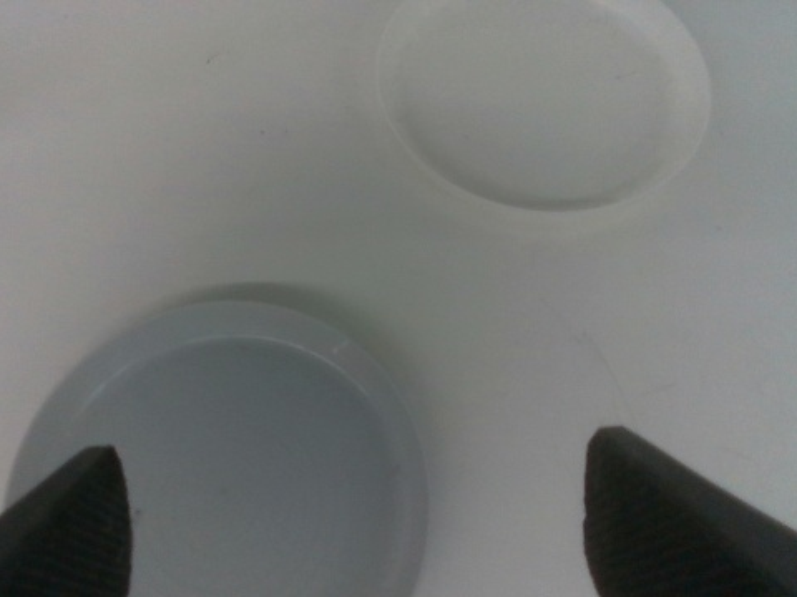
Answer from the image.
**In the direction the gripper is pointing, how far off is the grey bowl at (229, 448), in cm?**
20.4

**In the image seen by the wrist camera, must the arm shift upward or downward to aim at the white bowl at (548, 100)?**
up

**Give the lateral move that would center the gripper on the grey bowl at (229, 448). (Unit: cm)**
5.6 left

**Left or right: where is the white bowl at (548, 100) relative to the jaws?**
right

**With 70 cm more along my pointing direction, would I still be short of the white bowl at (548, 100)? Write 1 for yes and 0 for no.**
0

